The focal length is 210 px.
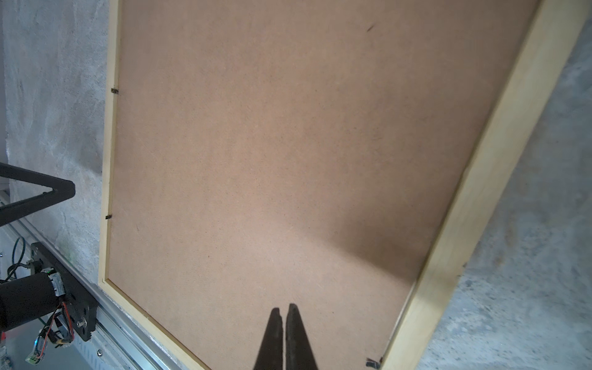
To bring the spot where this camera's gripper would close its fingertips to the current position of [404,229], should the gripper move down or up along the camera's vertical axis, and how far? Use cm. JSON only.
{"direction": "up", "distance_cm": 3.3}

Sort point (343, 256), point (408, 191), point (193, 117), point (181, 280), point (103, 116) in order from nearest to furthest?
point (408, 191) < point (343, 256) < point (193, 117) < point (181, 280) < point (103, 116)

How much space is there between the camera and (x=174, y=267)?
8.78 inches

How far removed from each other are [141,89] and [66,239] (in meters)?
0.301

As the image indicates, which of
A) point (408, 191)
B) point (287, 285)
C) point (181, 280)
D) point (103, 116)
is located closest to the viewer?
point (408, 191)

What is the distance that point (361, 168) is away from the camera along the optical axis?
133 millimetres

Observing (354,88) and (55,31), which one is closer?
(354,88)

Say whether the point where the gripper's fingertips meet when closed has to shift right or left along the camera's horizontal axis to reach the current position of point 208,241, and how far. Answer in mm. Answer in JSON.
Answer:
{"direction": "left", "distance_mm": 72}

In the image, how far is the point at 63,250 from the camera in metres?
0.353

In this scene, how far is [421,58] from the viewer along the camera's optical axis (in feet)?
0.373

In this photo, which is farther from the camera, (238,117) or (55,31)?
(55,31)

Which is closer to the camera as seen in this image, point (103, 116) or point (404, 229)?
point (404, 229)

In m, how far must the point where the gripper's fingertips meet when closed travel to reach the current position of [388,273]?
0.079

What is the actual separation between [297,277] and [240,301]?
0.206ft

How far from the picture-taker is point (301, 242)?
0.515ft

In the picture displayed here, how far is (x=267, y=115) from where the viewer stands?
157 millimetres

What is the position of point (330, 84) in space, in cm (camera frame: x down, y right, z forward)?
(-7.1, 2.9, 13.5)

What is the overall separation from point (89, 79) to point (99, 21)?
64mm

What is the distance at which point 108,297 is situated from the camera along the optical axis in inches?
11.80

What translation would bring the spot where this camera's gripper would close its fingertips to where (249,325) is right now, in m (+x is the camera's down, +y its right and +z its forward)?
(0.055, -0.031, 0.092)

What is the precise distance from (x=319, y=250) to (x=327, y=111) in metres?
0.091

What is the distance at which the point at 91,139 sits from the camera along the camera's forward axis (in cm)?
27.5

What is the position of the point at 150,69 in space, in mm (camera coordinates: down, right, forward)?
(-121, -135, 206)

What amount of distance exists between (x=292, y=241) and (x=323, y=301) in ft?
0.153

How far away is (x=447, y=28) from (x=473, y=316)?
0.148m

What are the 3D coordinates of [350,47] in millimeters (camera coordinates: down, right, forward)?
(-88, 40, 128)

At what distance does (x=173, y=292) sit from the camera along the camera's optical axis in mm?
228
